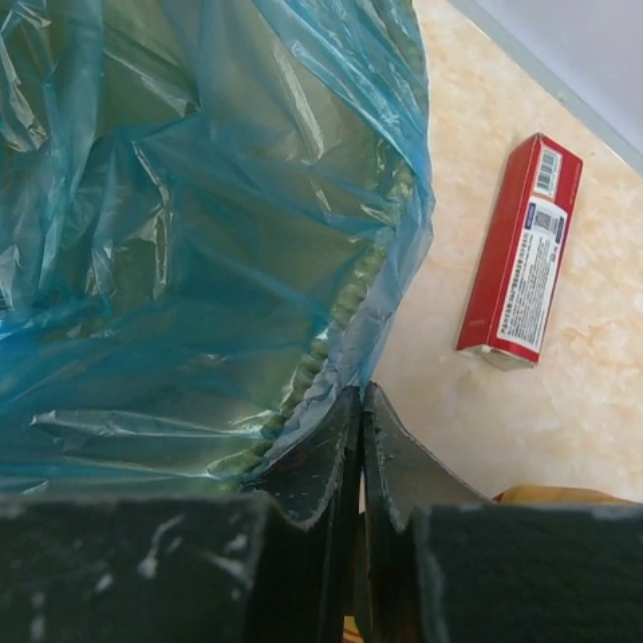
1. Determine whether the white label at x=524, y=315 lies to the left or right of the gripper fingers in image coordinates.
right
2. If the robot picked up the white label and carried it over to the barcode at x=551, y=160, would it move up or down in the image?
up
3. Seen in this image, does the barcode lie left or right of the gripper?
right
4. If the gripper moves 560 millimeters straight forward, do its fingertips undershoot the position level with the barcode? Write 1 for yes and 0 for no.
0
